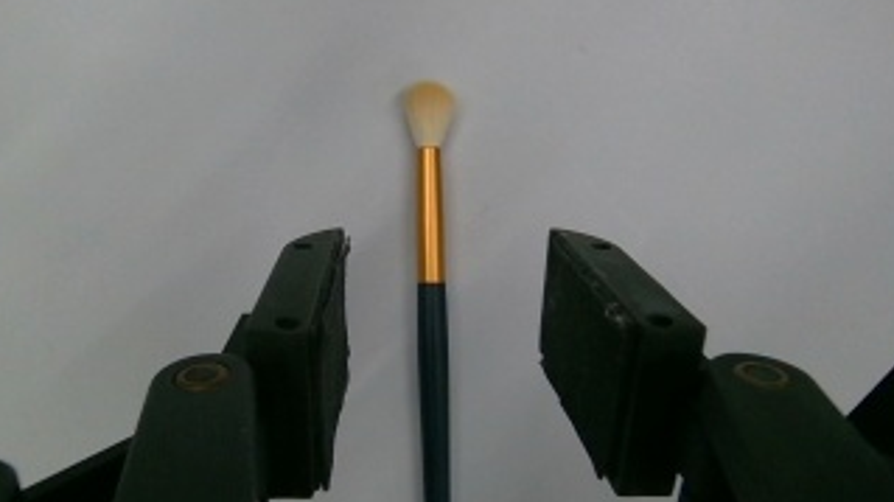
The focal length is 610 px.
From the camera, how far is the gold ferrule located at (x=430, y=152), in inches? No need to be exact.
6in

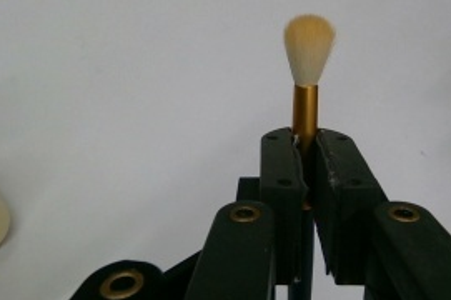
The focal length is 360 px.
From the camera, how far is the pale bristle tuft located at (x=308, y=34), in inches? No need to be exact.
3in

